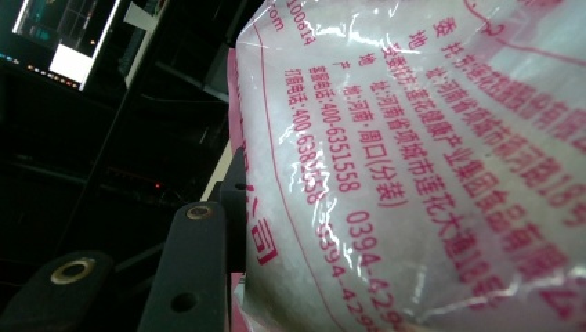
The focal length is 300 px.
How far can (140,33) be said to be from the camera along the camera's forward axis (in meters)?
1.26

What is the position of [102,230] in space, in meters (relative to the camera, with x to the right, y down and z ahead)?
(-0.805, 0.271, 1.261)

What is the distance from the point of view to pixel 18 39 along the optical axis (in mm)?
1274

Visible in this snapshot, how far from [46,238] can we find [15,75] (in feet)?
2.44

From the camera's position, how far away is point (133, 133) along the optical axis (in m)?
1.52

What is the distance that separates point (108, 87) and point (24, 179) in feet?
1.78

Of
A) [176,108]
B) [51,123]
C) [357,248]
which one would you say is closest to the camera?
[357,248]

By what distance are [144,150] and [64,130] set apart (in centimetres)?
38.1

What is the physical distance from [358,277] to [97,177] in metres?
1.32

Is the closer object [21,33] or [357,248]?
[357,248]

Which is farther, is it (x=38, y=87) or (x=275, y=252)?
(x=38, y=87)

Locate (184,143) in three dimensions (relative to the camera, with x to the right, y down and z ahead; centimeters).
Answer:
(-57.6, -12.2, 159.3)

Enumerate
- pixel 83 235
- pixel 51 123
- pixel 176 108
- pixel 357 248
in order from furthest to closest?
1. pixel 176 108
2. pixel 51 123
3. pixel 83 235
4. pixel 357 248

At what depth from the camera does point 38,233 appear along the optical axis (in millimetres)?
1332

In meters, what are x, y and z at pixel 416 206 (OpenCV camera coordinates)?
(0.026, 0.009, 0.063)

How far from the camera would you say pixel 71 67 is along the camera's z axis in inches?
54.22

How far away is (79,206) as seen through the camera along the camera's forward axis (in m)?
1.17

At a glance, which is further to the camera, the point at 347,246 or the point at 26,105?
the point at 26,105

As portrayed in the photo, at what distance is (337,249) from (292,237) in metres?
0.01

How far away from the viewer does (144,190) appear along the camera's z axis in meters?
1.83

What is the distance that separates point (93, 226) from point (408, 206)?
148.4 cm

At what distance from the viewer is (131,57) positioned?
128.5 cm

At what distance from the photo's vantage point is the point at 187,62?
4.902ft
